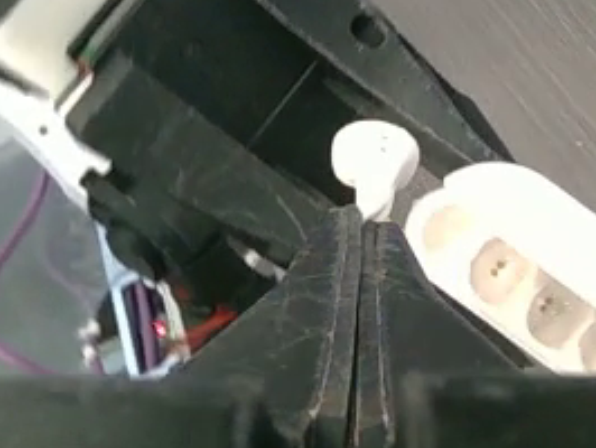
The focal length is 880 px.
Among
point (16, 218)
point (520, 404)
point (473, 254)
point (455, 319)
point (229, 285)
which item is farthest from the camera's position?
point (16, 218)

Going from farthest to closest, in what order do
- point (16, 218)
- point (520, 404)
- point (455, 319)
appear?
point (16, 218), point (455, 319), point (520, 404)

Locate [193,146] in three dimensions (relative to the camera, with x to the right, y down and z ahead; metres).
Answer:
(-0.025, -0.019, 0.212)

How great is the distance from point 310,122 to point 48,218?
517 mm

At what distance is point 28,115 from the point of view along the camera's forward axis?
50.5cm

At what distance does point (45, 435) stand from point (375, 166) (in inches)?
4.69

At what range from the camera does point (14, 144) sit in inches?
31.09

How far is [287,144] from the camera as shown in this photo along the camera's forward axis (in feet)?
0.807

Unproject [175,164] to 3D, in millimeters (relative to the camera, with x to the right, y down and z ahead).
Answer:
(-29, -14, 212)

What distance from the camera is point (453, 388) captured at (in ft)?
0.119

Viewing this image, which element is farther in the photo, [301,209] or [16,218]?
[16,218]

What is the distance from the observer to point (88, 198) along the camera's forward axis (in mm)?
509

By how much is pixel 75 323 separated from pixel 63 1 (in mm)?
484

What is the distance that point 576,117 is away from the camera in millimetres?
594

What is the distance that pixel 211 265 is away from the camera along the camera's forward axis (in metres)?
0.560

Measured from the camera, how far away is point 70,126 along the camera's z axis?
0.205 metres

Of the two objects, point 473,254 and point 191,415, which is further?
point 473,254

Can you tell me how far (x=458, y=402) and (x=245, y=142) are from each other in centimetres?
20.8

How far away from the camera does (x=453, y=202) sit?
8.00 inches

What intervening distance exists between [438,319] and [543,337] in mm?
115

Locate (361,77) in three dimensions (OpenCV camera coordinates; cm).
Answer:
(1.6, -3.6, 21.4)

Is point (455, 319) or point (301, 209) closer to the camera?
point (455, 319)

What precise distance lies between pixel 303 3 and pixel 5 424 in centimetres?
18.5
